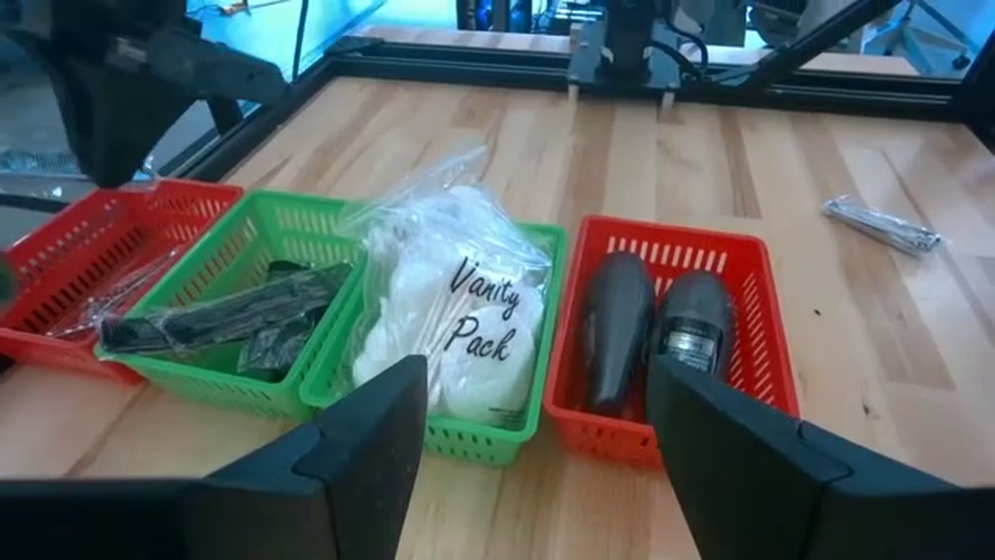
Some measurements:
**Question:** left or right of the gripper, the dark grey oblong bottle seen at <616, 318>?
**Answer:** Looks like right.

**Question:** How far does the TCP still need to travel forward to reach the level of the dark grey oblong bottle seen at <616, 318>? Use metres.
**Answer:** That'd be 0.167 metres.

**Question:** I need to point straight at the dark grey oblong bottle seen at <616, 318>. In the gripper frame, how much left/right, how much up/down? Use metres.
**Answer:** Go 0.055 metres right and 0.060 metres down.

